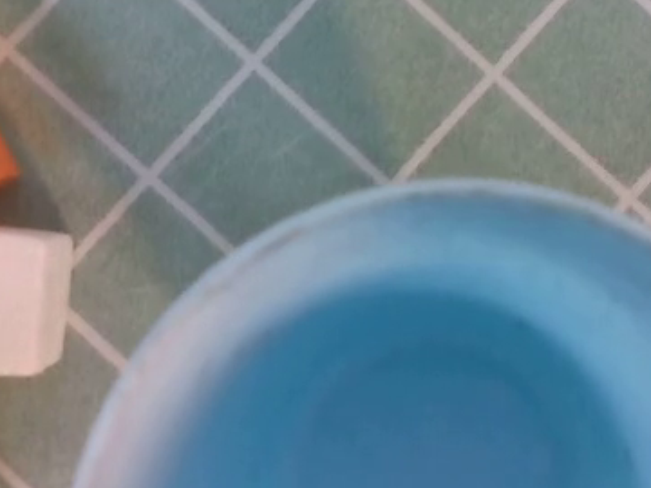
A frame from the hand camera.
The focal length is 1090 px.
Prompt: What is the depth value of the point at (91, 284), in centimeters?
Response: 27.9 centimeters.

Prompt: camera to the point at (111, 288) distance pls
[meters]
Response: 0.279 meters.

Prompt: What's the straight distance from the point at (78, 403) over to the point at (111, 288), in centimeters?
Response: 3.0 centimeters.

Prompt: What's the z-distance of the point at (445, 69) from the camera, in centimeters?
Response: 27.7 centimeters.

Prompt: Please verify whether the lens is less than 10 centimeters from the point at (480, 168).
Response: No.

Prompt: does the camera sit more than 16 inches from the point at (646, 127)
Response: No.

